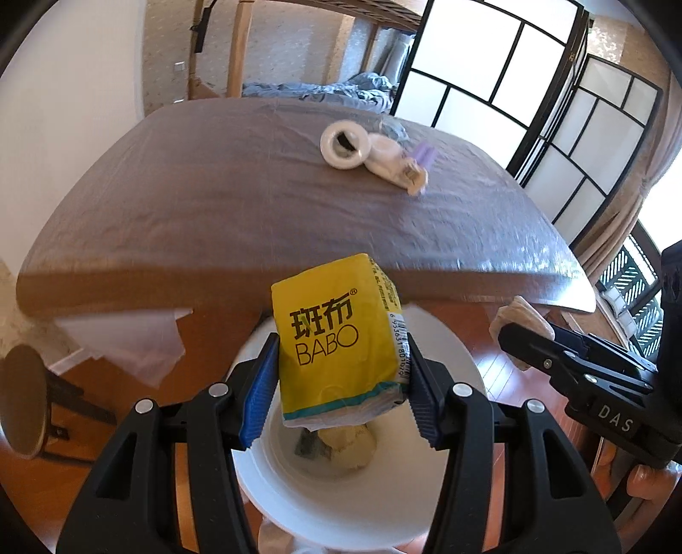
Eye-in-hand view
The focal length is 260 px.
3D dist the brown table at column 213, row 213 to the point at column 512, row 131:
53.3 in
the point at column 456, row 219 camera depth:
9.9 in
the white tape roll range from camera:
9.3 in
